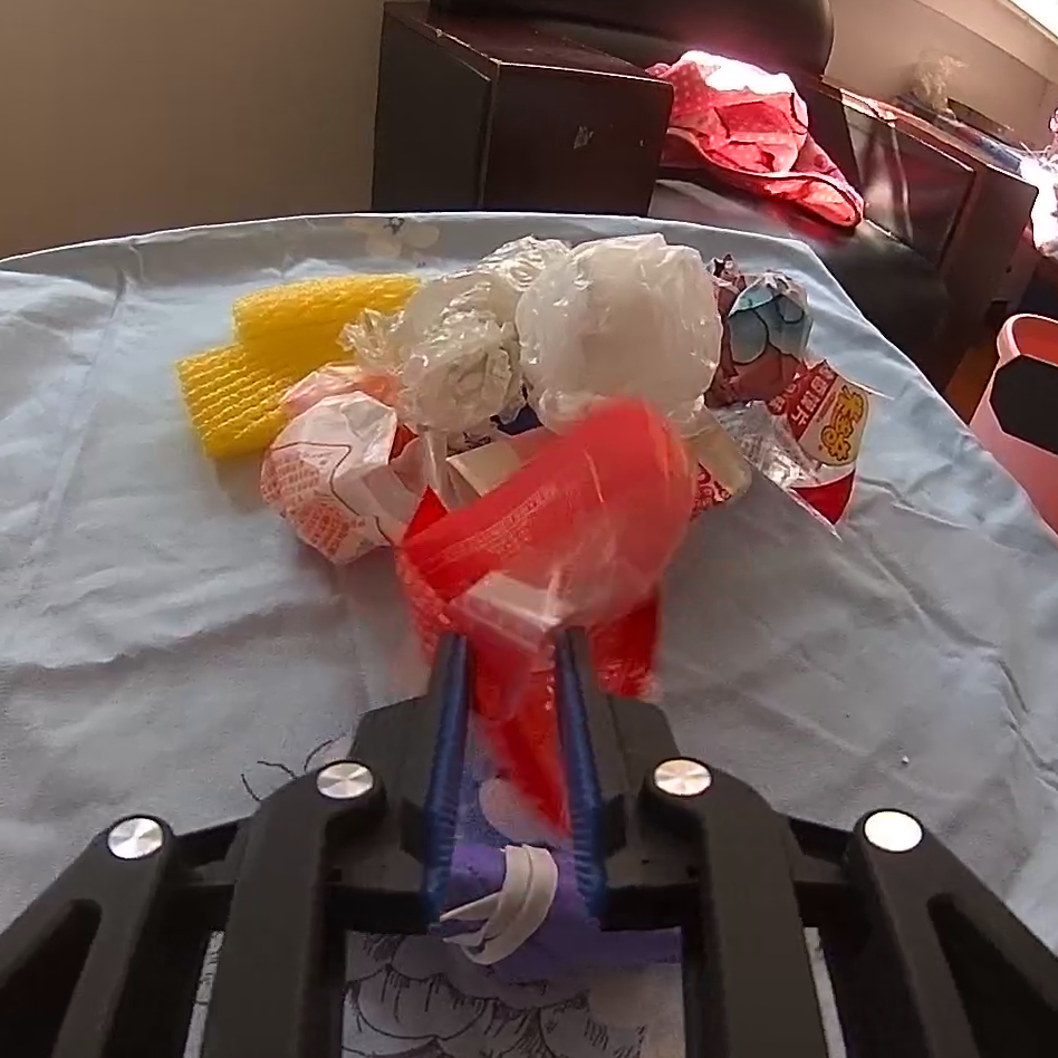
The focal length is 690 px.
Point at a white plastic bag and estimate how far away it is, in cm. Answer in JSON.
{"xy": [621, 336], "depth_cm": 17.5}
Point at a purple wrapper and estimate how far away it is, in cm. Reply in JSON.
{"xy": [520, 905], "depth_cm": 11.0}
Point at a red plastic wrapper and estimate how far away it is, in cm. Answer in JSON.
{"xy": [554, 503], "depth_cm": 12.9}
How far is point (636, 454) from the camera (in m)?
0.130
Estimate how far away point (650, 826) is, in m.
0.072
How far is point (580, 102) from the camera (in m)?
0.562
